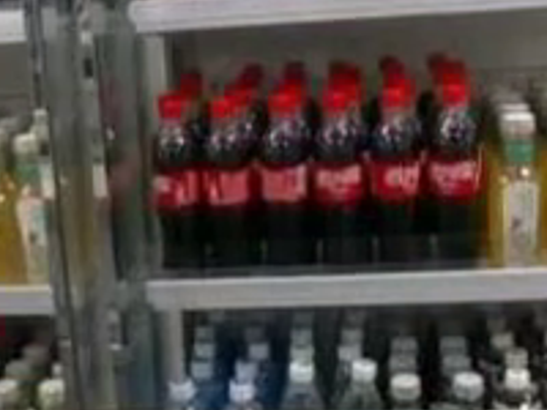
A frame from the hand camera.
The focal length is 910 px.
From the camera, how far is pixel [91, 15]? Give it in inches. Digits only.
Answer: 41.4
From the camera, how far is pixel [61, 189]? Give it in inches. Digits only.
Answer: 42.1
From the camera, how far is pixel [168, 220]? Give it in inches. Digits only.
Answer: 46.4
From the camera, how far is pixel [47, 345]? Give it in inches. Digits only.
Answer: 54.9
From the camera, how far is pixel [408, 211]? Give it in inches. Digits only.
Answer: 45.5
